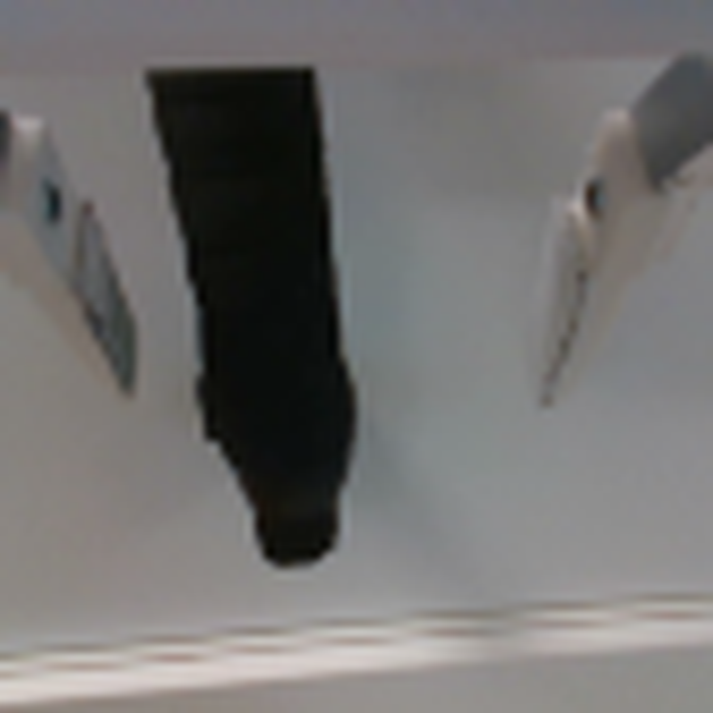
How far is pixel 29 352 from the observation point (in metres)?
0.267

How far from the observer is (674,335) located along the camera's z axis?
0.277 m

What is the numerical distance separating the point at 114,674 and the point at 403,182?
0.219 metres

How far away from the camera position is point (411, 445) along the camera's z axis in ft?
0.968

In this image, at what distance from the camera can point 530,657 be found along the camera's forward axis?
0.343 meters

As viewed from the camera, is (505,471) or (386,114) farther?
(505,471)

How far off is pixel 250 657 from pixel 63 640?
0.229 ft

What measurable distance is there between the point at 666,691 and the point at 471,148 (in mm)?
241

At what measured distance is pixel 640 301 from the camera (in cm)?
26.9

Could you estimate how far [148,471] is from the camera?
0.294 meters

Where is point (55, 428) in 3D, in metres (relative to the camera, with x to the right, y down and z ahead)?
(-0.098, 0.022, 0.284)

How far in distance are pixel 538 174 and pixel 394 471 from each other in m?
0.113

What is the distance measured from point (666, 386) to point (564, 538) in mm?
71

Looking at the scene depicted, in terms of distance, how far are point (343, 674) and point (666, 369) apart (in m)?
0.165

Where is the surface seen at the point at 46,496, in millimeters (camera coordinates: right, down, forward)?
(-106, 47, 301)

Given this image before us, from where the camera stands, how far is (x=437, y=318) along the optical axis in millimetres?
266

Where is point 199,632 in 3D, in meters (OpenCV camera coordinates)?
(-0.063, 0.104, 0.340)

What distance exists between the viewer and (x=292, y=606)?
13.22 inches

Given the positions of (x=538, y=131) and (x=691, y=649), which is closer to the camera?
(x=538, y=131)

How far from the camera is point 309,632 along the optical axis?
0.340m
